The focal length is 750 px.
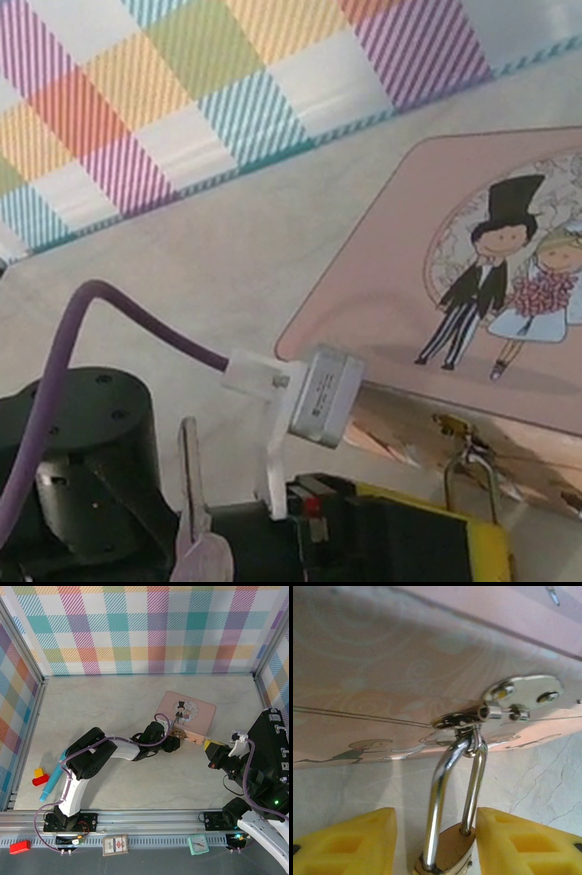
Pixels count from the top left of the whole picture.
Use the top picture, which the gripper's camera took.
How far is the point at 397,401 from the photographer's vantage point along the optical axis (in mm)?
368

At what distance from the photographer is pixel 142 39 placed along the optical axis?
722 mm

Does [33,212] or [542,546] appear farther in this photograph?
[33,212]

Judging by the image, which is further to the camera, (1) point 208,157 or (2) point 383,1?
(1) point 208,157

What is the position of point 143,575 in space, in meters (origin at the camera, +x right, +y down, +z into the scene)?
(-0.057, 0.112, 0.283)

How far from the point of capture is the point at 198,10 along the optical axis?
691mm

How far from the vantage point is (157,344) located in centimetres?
65.1

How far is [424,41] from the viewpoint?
0.673 metres

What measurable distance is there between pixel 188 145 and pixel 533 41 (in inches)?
13.33

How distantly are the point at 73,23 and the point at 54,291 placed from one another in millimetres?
289

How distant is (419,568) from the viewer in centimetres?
30.2

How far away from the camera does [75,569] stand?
10.83 inches

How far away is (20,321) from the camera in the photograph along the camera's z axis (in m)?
0.832

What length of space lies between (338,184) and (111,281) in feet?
0.863

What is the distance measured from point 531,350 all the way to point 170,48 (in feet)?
1.673

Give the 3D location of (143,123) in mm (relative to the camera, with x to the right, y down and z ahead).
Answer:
(-156, -177, 793)

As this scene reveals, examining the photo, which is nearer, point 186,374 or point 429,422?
point 429,422
